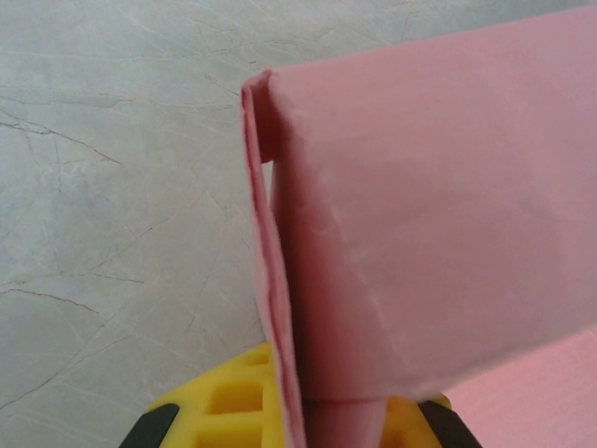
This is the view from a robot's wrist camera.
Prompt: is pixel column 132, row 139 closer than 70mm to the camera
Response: no

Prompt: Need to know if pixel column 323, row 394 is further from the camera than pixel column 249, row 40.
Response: no

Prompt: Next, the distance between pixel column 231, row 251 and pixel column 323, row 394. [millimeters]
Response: 79

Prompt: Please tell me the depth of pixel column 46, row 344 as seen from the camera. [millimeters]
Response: 118

